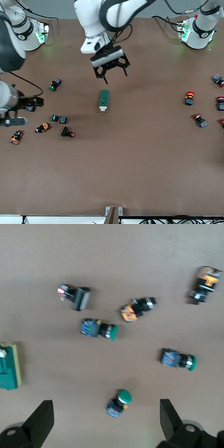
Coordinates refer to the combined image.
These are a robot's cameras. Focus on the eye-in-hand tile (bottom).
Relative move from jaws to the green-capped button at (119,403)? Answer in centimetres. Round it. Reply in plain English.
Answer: To get to the green-capped button at (119,403): 1 cm to the right, 15 cm down and 30 cm forward.
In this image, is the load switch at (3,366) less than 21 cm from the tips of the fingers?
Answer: Nope
